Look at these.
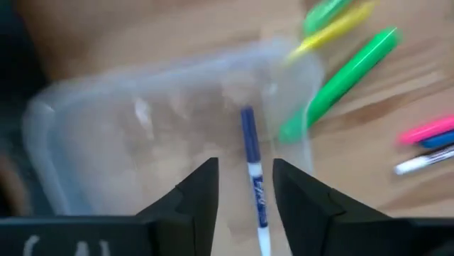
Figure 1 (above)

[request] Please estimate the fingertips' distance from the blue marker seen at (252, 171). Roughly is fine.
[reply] Estimated at 103 mm.
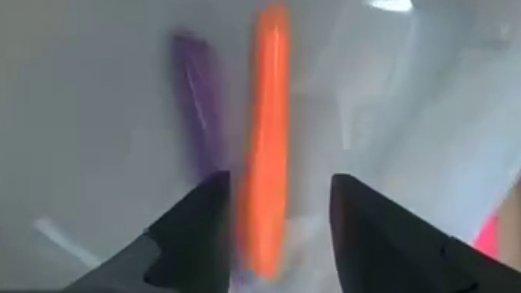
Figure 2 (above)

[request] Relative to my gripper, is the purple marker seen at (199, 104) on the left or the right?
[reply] I'm going with left.
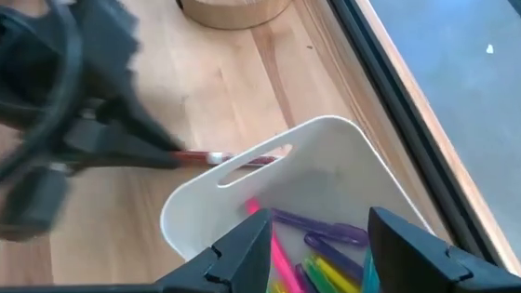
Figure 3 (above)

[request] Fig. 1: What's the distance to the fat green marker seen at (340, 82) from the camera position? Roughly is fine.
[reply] 190 mm from the camera.
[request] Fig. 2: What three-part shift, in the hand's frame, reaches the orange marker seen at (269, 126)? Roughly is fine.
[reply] 3 mm to the left, 3 mm up and 39 mm forward in the gripper frame.
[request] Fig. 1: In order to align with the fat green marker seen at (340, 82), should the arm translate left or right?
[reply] Right!
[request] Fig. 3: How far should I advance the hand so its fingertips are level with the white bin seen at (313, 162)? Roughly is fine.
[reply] Around 148 mm forward.
